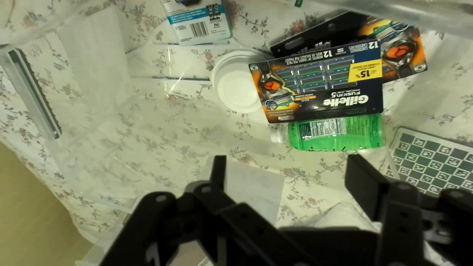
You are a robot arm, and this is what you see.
Prompt: If a spotlight sweeping sideways lit the green bottle seen at (336, 133) first and then the white-and-blue pack seen at (199, 22), which way was it moving, right or left?
Response: left

Prompt: To move the green bottle seen at (336, 133) farther from the middle of the picture, which way would it have to go, right or left?
Response: right

Prompt: Taking x as the pixel column, increasing rightward, which object would argmin over x return: the white-and-blue pack seen at (199, 22) or the dark Gillette pack seen at (317, 89)?
Response: the white-and-blue pack

Prompt: In pixel coordinates with the origin at the top-left and y increasing downward, which has the larger y value: the green bottle seen at (336, 133) or the dark Gillette pack seen at (317, 89)?
Response: the green bottle

